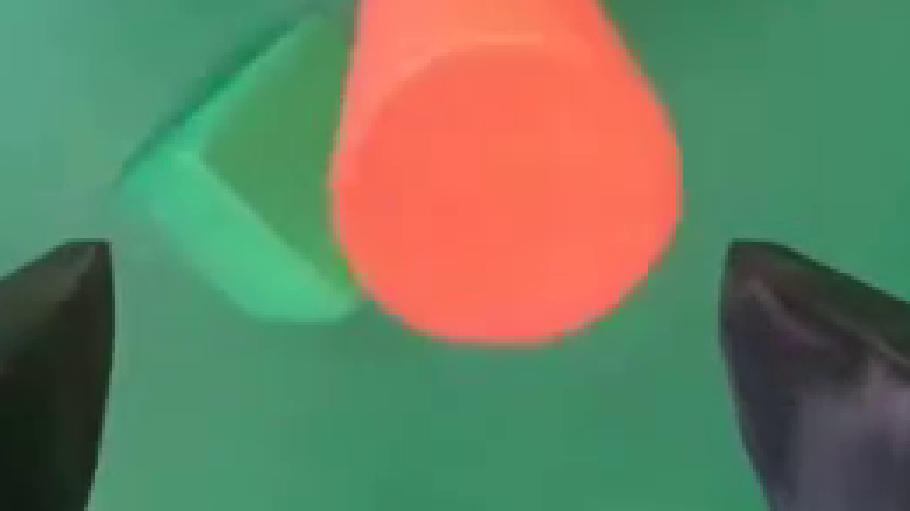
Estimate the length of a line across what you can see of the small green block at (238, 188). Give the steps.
Real size ≈ 3.9 cm
Endpoints: (234, 61), (243, 309)
Apparent size = √((243 - 234)² + (309 - 61)²) = 248 px
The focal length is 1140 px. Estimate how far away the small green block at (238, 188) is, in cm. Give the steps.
Distance = focal length · real size / apparent size = 1140 · 3.9 / 248 = 17.9 cm
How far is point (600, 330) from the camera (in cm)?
17.7
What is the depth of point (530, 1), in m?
0.110
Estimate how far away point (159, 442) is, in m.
0.198
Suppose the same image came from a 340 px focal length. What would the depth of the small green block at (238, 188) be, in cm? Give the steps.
Distance = focal length · real size / apparent size = 340 · 3.9 / 248 = 5.3 cm
